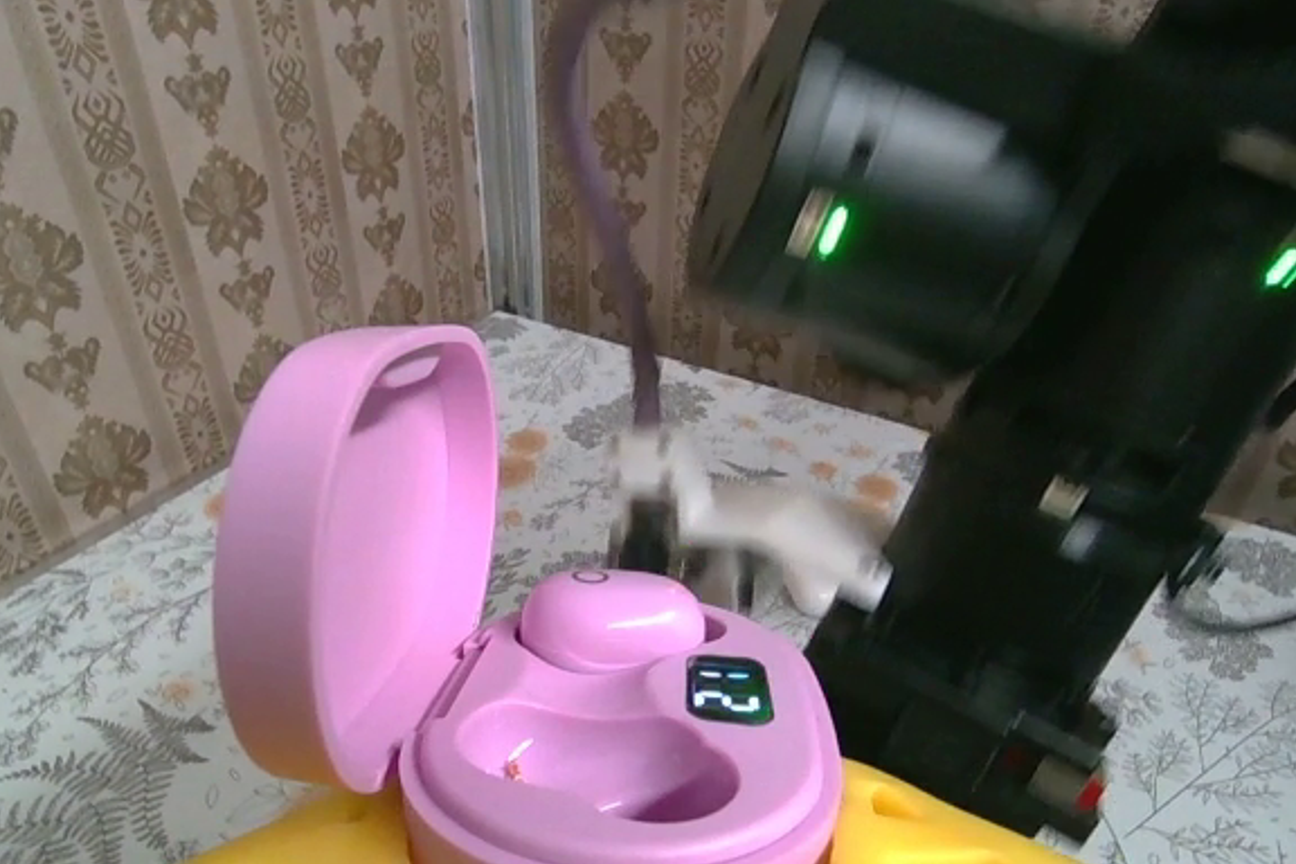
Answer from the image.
(1) One person says the lid is left of the earbud near (590,619) in the camera view; another says right. Which word did the correct person use: left or right?
A) left
B) right
Solution: A)
(2) Turn the picture a quarter turn counterclockwise: would the lid be above or below the earbud near (590,619)?
A) below
B) above
Solution: A)
